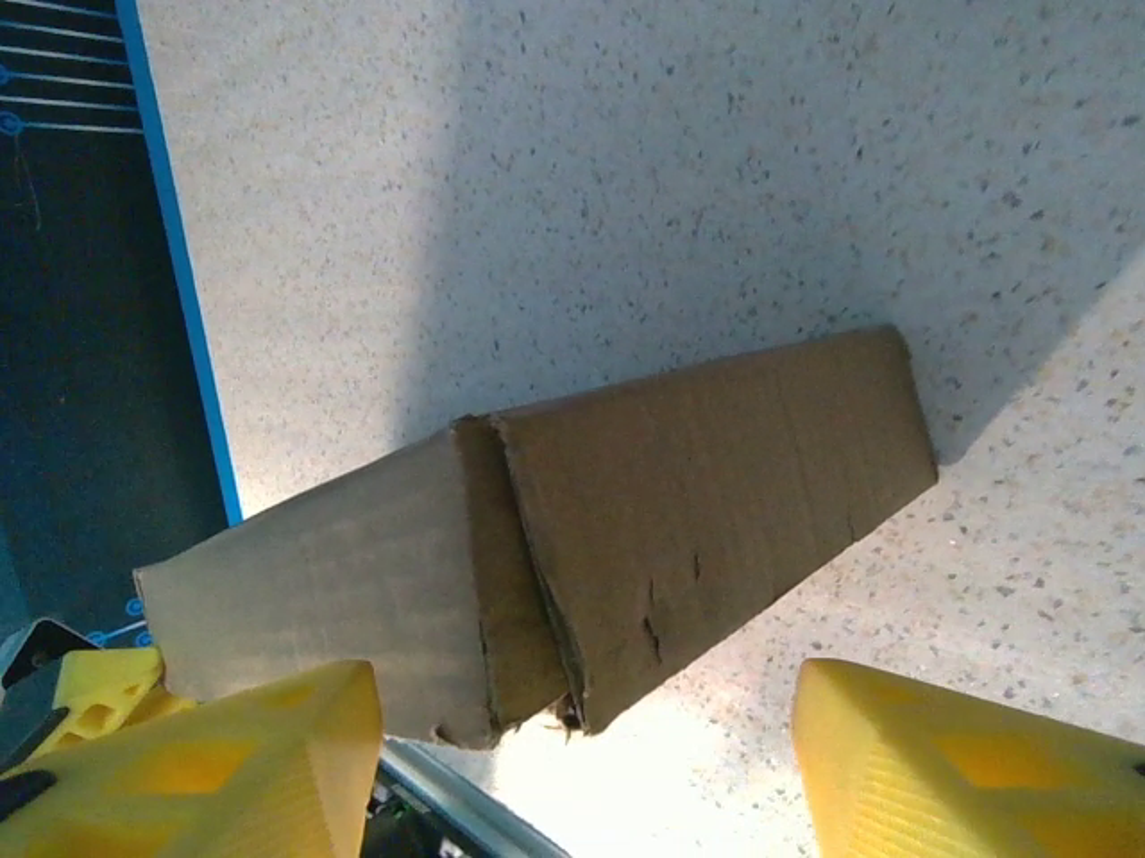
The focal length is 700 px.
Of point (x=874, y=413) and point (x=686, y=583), point (x=686, y=583) is higher.
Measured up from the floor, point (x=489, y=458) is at 6.2 inches.
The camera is 8.8 inches above the floor.
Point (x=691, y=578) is 4.9 inches above the floor.
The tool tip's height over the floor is 6.5 inches.
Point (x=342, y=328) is 0.0 inches above the floor.
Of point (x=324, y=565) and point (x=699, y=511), point (x=699, y=511) is lower.
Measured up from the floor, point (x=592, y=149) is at 0.0 inches.
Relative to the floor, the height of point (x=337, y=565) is 6.4 inches.
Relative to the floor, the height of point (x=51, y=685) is 7.8 inches.
